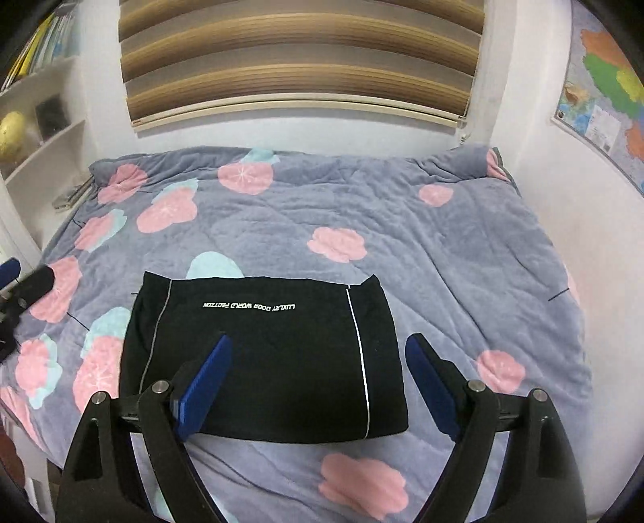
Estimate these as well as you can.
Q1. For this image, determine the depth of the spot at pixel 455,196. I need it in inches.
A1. The spot at pixel 455,196 sits about 22.8 in away.

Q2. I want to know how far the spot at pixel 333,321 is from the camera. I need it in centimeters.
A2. About 38.5 cm.

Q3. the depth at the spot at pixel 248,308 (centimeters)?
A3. That's 39.5 cm.

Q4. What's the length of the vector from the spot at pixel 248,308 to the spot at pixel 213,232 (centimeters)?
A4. It's about 22.6 cm.

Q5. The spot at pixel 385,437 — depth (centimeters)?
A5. Depth: 27.0 cm.

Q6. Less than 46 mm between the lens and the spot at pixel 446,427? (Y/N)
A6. N.

